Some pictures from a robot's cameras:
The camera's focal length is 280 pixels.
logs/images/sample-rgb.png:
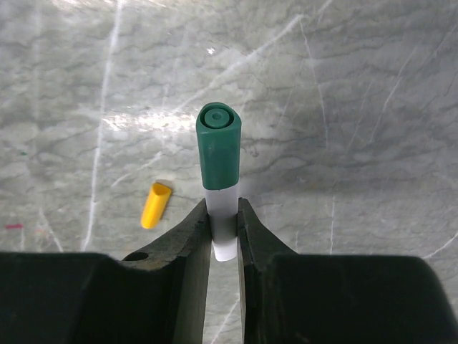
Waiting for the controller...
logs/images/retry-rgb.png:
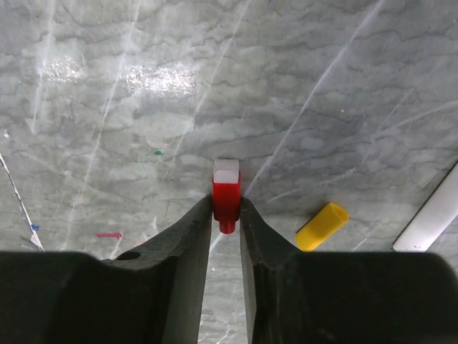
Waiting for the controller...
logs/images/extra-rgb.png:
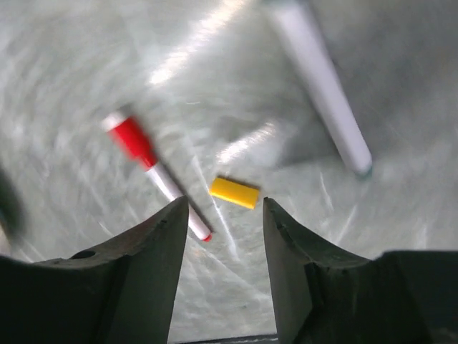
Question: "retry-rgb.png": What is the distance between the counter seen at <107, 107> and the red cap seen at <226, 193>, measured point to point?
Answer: 66 mm

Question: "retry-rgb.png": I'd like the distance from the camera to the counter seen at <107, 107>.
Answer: 123 mm

